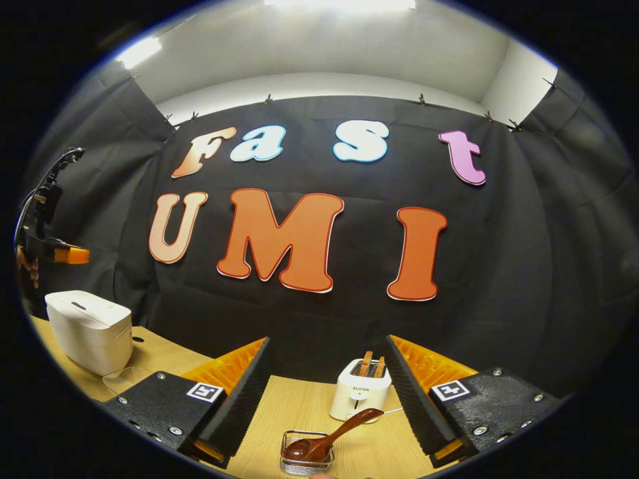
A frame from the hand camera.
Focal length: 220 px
### Order point (263, 223) and point (194, 135) by distance to the camera: which is closest?
point (263, 223)

### Camera distance of point (368, 158)?
63.8 cm

### Depth reading at point (266, 294)?
58.2 cm

### What distance separates point (337, 156) from the camera?
65.2 cm

### Estimate depth: point (164, 317).
59.8 cm

### Less than 100 cm between the lens and point (376, 248)?
yes

